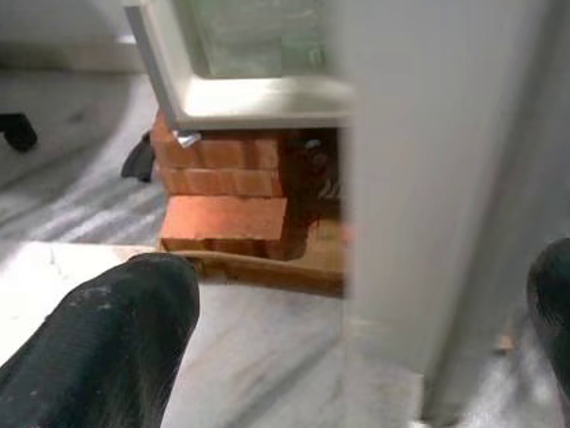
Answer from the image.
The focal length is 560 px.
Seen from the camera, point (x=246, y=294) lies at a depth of 0.920 m.
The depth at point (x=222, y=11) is 0.814 m.
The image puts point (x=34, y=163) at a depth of 1.168 m.
